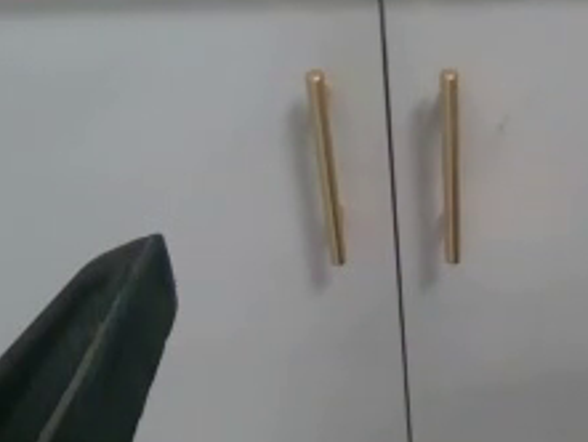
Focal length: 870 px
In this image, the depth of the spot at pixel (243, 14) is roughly 52.0 cm.
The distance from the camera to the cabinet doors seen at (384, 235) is 61.4 cm.
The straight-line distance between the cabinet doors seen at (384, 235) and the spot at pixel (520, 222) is 9.5 cm.
